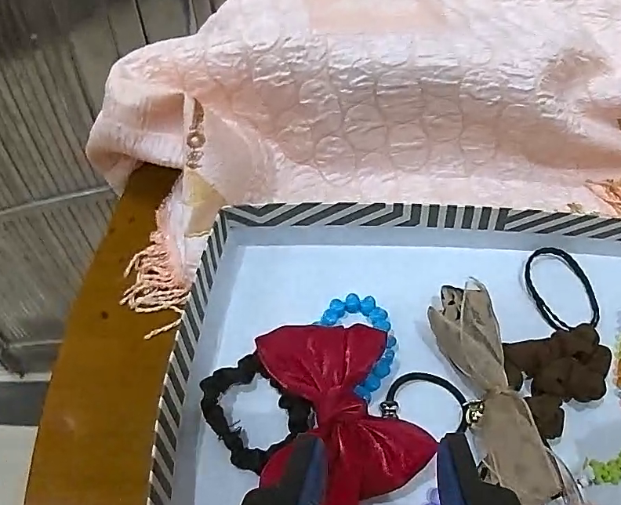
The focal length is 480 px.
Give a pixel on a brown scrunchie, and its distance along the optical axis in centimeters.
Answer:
[564, 383], 21.9 centimeters

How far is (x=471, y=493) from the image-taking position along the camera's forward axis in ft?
0.280

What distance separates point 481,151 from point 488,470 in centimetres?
24.2

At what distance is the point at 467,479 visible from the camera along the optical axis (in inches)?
3.56

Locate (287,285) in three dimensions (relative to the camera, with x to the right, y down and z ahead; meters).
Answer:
(-0.015, 0.020, 0.304)

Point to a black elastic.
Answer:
[564,288]

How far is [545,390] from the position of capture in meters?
0.222

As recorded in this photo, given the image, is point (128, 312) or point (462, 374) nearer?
point (462, 374)

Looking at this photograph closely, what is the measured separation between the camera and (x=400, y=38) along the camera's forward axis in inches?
11.81

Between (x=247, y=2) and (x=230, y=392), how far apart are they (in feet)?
1.101

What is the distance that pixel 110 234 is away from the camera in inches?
14.80

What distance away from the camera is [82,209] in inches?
32.86

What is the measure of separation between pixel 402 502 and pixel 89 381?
8.17 inches

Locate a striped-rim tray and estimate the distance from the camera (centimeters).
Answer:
[196, 300], 26.6 centimeters

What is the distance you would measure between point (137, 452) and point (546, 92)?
13.86 inches

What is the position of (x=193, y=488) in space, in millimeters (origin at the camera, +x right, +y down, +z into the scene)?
(-64, 118, 222)

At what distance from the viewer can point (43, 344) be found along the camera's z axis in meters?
1.169

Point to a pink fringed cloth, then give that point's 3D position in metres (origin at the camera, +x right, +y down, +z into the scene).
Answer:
(463, 89), at (0.098, -0.113, 0.301)

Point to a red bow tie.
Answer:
(353, 418)

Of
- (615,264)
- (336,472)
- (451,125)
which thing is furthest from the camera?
(451,125)

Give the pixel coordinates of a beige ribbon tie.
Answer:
(494, 394)

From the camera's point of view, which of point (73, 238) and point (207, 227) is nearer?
point (207, 227)

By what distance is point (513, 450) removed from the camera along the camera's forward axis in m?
0.187
